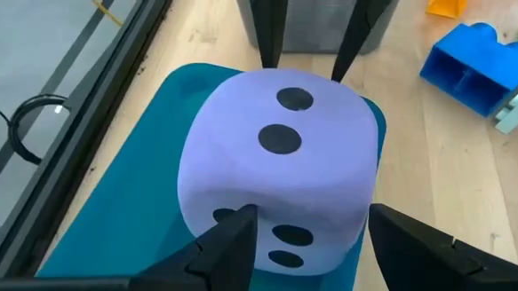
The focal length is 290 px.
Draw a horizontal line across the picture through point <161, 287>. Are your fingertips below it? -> no
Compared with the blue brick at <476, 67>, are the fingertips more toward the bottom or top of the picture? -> bottom
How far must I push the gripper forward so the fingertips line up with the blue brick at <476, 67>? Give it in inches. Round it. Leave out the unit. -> 5
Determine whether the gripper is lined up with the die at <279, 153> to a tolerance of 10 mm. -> no
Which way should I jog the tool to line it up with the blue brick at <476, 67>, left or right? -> right
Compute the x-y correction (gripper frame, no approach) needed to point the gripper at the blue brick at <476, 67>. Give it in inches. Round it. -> 5 to the right, 2 up
